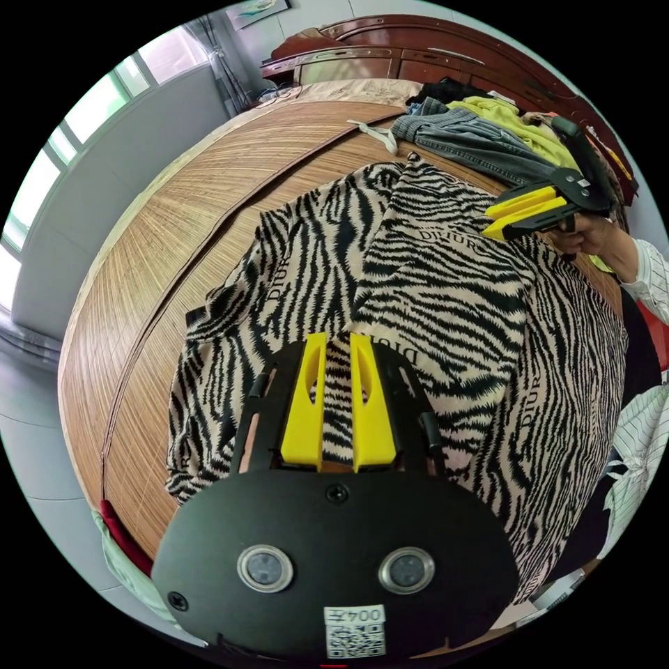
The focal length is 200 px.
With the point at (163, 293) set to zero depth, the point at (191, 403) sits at -5.9 centimeters.
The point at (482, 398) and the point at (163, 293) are 49.5 centimeters apart.
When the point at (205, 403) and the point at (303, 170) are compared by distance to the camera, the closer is the point at (205, 403).
